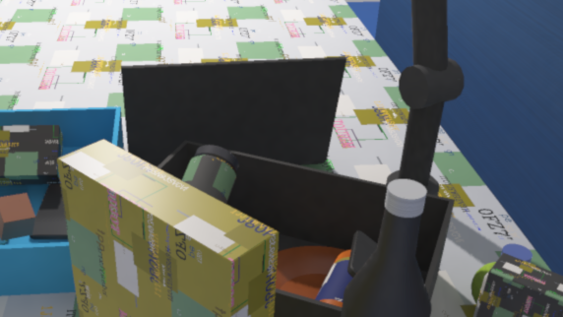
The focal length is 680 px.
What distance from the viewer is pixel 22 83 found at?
141.9 cm

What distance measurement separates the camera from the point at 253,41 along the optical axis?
1.70 metres

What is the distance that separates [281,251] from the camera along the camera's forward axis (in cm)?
92.2

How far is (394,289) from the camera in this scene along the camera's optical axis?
22.07 inches

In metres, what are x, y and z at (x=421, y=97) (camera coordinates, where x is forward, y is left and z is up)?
(0.970, -0.195, 0.084)

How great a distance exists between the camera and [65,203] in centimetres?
60.3

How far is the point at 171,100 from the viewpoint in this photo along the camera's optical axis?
1.02 m

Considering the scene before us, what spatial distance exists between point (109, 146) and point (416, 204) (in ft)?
0.90

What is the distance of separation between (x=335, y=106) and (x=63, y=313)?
20.76 inches

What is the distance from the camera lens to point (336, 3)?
200.3cm

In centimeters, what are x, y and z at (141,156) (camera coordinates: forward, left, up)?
(108.8, 22.7, 0.4)

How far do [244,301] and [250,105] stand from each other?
58.9cm

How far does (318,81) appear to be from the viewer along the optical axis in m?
1.05

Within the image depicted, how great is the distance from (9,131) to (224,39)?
30.35 inches

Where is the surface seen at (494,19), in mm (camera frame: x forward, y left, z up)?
(1466, -442, 289)

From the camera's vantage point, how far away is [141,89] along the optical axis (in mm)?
999

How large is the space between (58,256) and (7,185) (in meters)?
0.30
